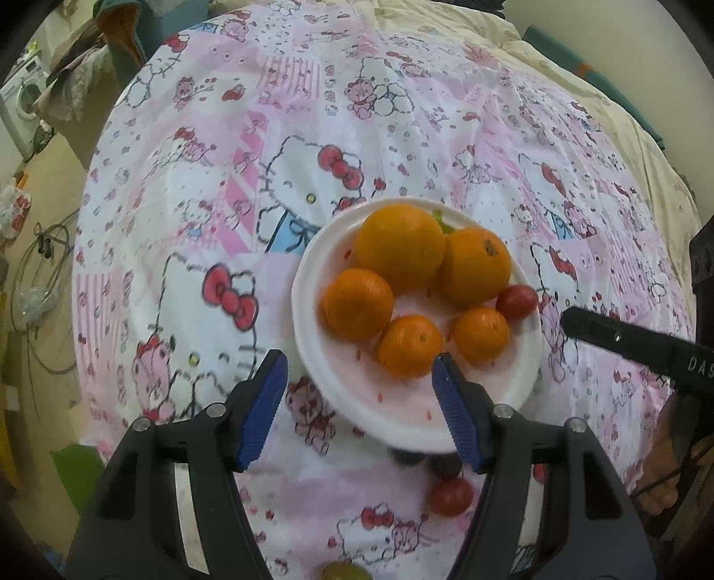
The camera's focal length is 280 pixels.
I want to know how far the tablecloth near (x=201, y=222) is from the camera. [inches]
Its depth is about 7 inches.
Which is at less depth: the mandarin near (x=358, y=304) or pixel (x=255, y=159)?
The mandarin near (x=358, y=304), I think.
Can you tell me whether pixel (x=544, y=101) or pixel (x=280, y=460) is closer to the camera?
Looks like pixel (x=280, y=460).
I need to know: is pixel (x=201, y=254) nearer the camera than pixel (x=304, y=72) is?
Yes.
